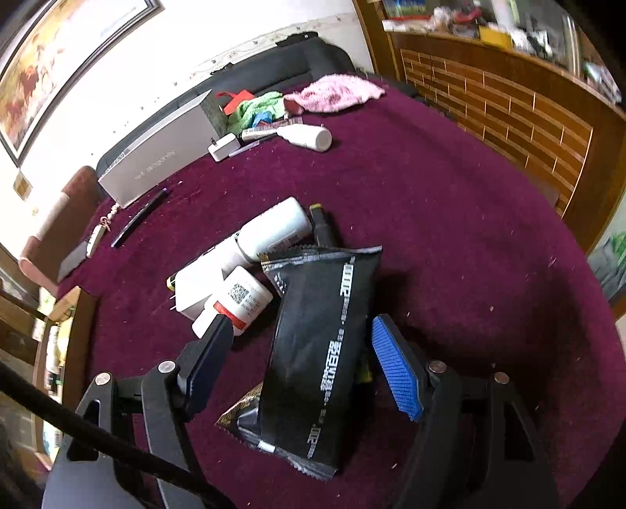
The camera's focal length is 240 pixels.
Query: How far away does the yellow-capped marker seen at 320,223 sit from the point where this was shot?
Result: 188 millimeters, roughly.
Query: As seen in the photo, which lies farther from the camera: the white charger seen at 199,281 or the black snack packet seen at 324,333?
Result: I think the white charger.
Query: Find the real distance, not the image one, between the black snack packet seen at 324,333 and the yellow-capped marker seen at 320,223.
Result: 100 millimeters or so.
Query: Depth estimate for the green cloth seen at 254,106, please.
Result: It's 427 millimeters away.
